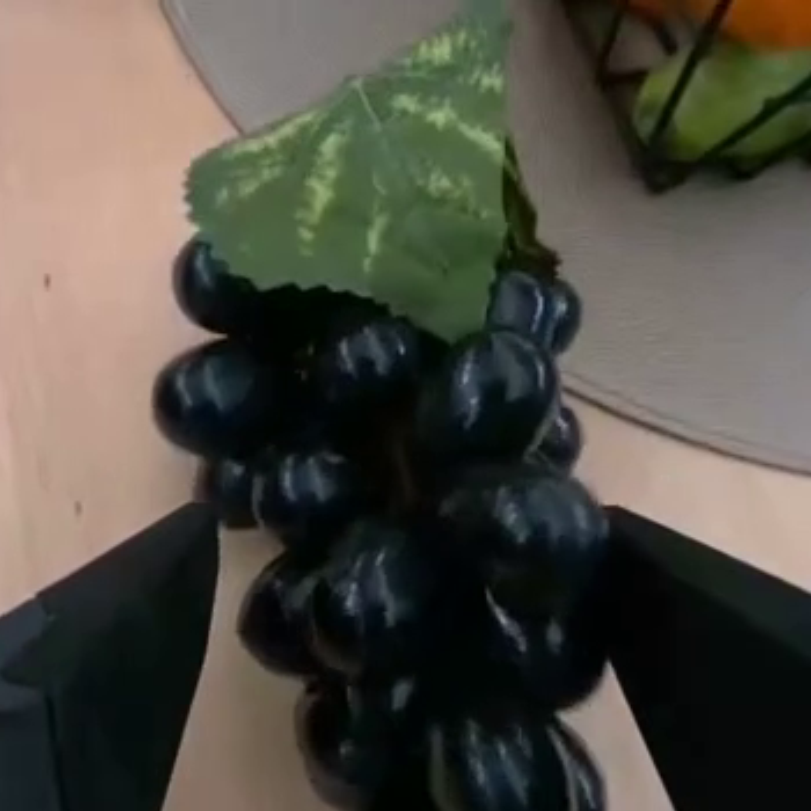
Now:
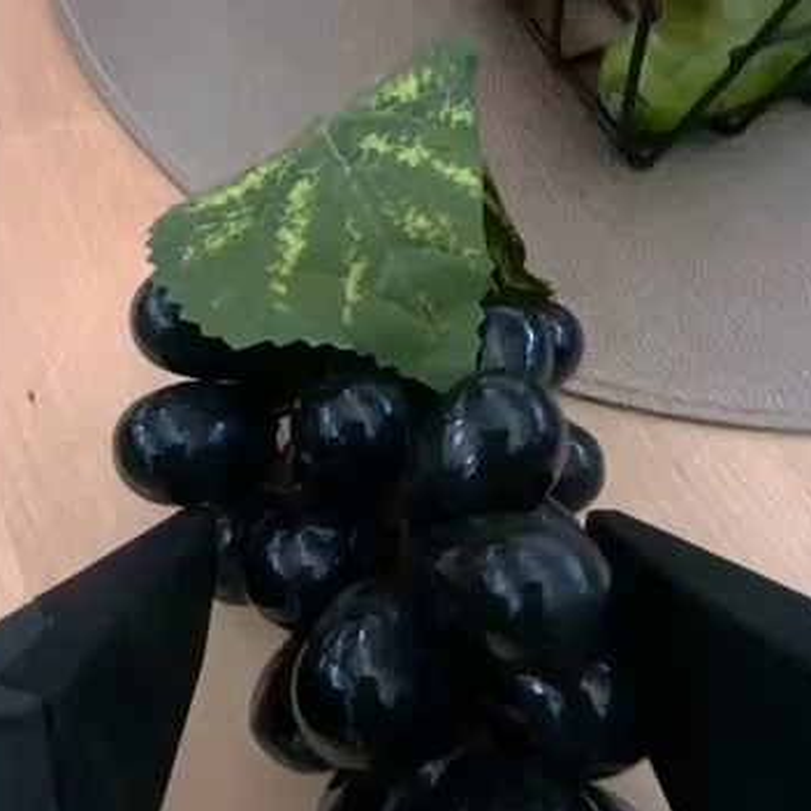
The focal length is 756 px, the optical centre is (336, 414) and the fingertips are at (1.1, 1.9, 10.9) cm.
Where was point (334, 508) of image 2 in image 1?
[341, 439]
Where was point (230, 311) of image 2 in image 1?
[258, 254]
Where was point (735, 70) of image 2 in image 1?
[765, 117]
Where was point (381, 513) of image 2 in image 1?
[386, 448]
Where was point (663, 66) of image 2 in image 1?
[700, 99]
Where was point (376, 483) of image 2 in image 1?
[383, 420]
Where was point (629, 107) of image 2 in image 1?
[660, 132]
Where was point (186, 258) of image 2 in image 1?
[220, 201]
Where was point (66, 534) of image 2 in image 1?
[61, 420]
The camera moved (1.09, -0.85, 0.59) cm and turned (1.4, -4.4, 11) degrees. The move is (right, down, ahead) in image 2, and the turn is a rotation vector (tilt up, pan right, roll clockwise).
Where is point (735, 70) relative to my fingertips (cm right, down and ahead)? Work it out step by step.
In image 1: (765, 117)
Lens distortion: small
Without the rotation = (765, 117) rotated by (-1.4, 4.4, -11) degrees = (773, 41)
Shift in x = 773 - 735 = 38 px
Pixels from centre = 773 - 336 = 437 px
Depth = (focal length * move right - pixels from centre * move ahead) / shift = (756 * 1.09 - 437 * 0.59) / 38 = (824.04 - 257.83) / 38 = 566.21 / 38 = 14.9 cm
Right of the camera ≈ 8.0 cm
Down from the camera ≈ -6.9 cm
From the fingertips = (right, down, depth) - fingertips = (8.0, -6.9, 14.9) - (1.1, 1.9, 10.9) = (6.9, -8.8, 4.0) cm
Would closing now pinch that exact spot? no
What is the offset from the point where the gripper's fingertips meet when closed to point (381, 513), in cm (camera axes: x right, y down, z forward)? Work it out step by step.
In image 1: (386, 448)
Lens distortion: small
Without the rotation = (386, 448) rotated by (-1.4, 4.4, -11) degrees = (452, 451)
Shift in x = 452 - 381 = 71 px
Pixels from centre = 452 - 336 = 116 px
Depth = (focal length * move right - pixels from centre * move ahead) / shift = (756 * 1.09 - 116 * 0.59) / 71 = (824.04 - 68.44) / 71 = 755.6 / 71 = 10.6 cm
Right of the camera = (x - centre x) * depth / focal length = (381 - 336) * 10.6 / 756 = 0.6 cm
Down from the camera = (y - centre y) * depth / focal length = (513 - 414) * 10.6 / 756 = 1.4 cm
From the fingertips = (right, down, depth) - fingertips = (0.6, 1.4, 10.6) - (1.1, 1.9, 10.9) = (-0.5, -0.5, -0.3) cm
Would closing now pinch that exact spot? yes
